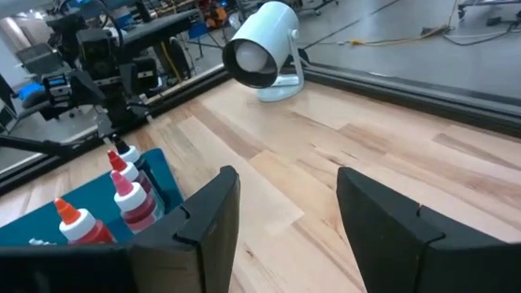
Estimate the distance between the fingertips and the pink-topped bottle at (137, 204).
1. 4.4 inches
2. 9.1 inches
2. 9.1 inches
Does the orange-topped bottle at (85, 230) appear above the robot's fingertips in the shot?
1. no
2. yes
1. no
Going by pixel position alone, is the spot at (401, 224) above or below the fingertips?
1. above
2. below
2. below
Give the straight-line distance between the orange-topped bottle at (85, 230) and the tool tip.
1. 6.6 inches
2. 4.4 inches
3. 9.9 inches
3. 9.9 inches
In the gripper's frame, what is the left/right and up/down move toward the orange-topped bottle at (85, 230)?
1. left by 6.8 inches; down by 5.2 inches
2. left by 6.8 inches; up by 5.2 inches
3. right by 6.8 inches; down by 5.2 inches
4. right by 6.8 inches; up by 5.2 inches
1. left by 6.8 inches; down by 5.2 inches
